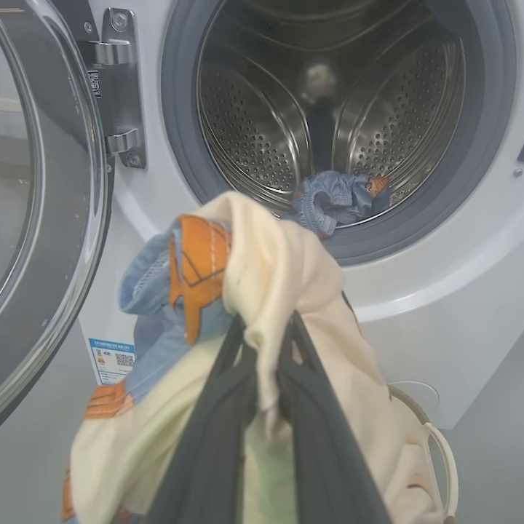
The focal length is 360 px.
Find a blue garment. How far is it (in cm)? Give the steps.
Pixel: (333, 201)
Opposite edges: (320, 172), (345, 223)
Size in pixels = sqrt((345 - 320)**2 + (223 - 172)**2) = 57 px
Real size ~ 7.7 cm
Distance = focal length * real size / size in pixels = 360 * 7.7 / 57 = 48.6 cm
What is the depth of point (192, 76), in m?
0.329
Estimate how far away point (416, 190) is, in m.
0.420
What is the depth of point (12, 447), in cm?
50.1
